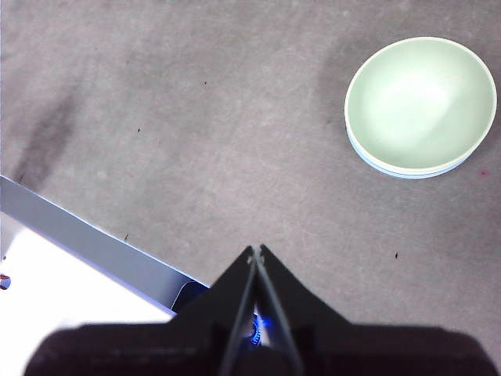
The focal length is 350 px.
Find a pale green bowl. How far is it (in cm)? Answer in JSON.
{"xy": [419, 103], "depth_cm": 40.1}
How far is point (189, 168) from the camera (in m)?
0.485
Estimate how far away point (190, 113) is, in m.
0.506
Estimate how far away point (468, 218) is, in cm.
38.5
